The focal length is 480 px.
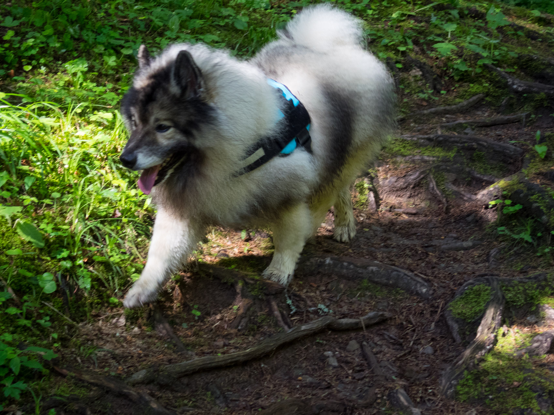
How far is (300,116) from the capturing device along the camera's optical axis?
3125 millimetres

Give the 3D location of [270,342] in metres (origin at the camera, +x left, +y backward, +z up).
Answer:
(0.04, -2.91, -0.82)

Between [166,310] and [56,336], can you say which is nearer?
[56,336]

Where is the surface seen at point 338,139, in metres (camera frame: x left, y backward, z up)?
(-0.46, -3.51, 0.50)

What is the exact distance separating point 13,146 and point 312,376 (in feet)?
8.45

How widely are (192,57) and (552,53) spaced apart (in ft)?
19.3

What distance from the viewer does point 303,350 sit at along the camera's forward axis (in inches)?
118

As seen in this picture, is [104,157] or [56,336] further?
[104,157]

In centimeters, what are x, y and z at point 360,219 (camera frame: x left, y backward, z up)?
(-80, -458, -11)

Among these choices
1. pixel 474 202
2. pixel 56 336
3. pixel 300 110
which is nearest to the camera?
pixel 56 336

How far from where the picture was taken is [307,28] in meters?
3.89

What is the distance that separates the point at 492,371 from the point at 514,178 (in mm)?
2159

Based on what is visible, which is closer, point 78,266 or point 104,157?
point 78,266

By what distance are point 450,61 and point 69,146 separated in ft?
15.3

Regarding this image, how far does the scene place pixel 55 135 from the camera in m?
3.67

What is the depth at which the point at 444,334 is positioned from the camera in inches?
119

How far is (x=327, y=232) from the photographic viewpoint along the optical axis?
4412 mm

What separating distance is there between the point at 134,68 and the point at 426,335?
3480 millimetres

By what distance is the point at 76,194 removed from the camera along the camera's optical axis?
3315mm

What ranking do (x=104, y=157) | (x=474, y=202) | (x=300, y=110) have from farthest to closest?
(x=474, y=202) > (x=104, y=157) > (x=300, y=110)

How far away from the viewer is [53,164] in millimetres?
3471

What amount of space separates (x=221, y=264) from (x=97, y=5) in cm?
326

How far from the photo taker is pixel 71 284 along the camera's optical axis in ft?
9.75
